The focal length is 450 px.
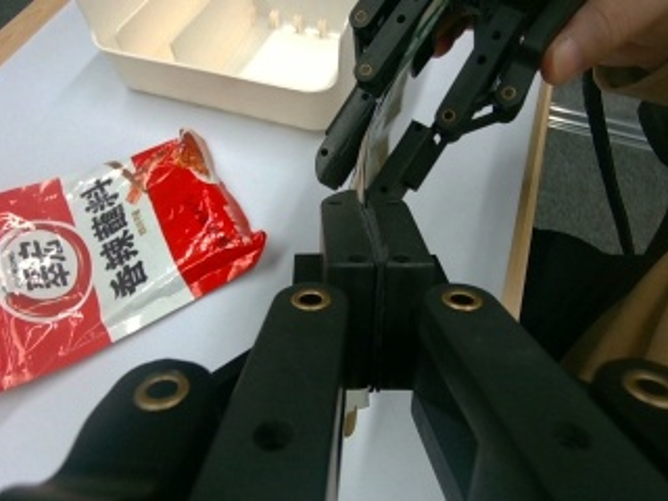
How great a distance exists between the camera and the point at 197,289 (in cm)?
30.5

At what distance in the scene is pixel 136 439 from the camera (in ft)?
0.18

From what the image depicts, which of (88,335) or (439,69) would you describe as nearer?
(88,335)

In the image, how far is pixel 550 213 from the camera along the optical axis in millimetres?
1106

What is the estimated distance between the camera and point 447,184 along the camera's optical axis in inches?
13.76

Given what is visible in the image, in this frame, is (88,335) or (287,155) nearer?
(88,335)

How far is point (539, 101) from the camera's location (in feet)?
1.29

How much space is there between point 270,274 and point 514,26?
0.696 feet

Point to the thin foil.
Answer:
(380, 126)

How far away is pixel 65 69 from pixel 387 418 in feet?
1.44

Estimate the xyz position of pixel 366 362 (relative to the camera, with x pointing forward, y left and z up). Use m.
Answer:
(0.091, -0.006, -0.022)

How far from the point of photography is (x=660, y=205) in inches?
43.47

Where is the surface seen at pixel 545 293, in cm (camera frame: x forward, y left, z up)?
(39.3, -18.4, -3.7)

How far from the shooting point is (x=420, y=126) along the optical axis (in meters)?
0.17

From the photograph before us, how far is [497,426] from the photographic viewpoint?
0.06 meters

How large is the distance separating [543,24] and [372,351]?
5.49 inches

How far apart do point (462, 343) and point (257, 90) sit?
1.062 feet
